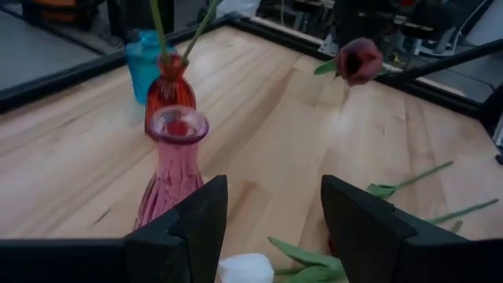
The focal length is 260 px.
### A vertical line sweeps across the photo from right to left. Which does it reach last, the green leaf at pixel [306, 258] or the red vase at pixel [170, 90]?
the red vase

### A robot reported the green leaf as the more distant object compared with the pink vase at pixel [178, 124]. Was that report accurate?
yes

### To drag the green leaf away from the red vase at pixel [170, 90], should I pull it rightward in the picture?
yes

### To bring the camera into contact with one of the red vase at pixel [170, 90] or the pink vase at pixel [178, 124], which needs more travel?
the red vase

